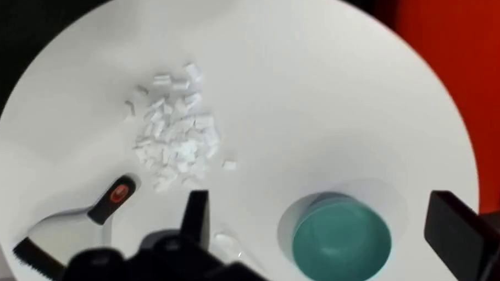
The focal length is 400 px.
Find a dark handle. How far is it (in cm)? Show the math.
Position in the image: (121, 189)
Edge pixels: (92, 220), (132, 179)
Size in pixels = sqrt((132 - 92)^2 + (220 - 179)^2) = 57 px
True size ≈ 10.5 cm
Depth = focal length * true size / size in pixels = 400 * 10.5 / 57 = 73.7 cm
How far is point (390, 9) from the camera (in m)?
1.022
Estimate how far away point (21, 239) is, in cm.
79.1
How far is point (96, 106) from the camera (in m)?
0.682
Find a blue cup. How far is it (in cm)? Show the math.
Position in the image: (341, 242)
Edge pixels: (299, 221), (383, 265)
Size in pixels = sqrt((383 - 299)^2 + (265 - 221)^2) = 95 px
True size ≈ 16.9 cm
Depth = focal length * true size / size in pixels = 400 * 16.9 / 95 = 71.2 cm
